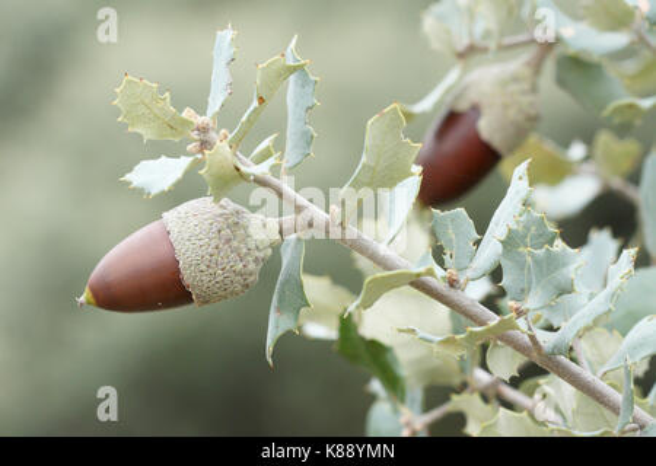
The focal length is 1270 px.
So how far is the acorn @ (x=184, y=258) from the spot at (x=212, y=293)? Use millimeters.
7mm.
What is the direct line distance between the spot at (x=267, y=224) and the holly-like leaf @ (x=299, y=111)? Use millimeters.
20mm.
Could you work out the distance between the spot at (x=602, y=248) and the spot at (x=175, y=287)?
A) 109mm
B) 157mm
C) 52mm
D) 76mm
A
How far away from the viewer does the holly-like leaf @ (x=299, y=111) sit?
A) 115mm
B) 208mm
B
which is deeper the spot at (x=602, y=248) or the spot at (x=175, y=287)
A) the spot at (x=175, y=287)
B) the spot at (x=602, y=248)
B
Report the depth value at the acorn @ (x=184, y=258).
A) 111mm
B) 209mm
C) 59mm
B
